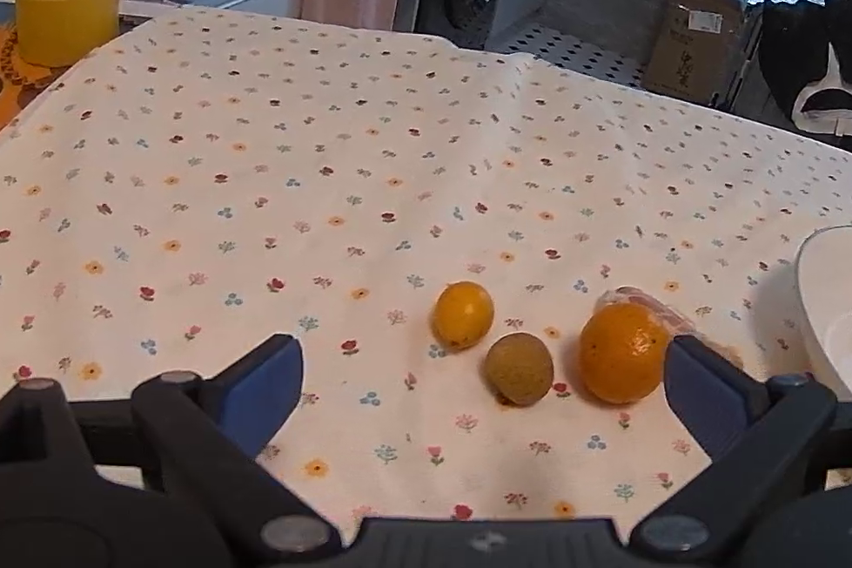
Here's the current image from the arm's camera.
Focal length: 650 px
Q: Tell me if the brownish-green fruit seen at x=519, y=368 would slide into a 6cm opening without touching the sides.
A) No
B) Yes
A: B
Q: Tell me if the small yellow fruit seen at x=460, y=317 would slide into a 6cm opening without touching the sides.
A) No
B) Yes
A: B
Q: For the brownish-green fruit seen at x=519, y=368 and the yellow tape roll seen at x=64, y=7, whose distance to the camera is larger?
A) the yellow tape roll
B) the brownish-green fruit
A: A
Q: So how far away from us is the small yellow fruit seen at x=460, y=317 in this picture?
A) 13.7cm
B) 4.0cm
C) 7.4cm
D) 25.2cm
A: D
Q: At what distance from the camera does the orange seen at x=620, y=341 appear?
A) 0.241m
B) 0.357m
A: A
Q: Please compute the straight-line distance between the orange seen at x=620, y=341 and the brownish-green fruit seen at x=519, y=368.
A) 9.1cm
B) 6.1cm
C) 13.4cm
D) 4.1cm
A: D
